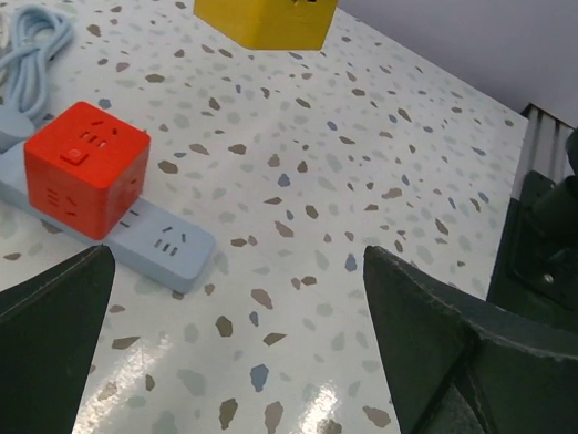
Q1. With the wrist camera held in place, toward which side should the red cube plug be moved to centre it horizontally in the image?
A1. right

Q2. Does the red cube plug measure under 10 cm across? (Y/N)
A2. Y

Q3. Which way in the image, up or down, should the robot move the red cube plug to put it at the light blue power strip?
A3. down

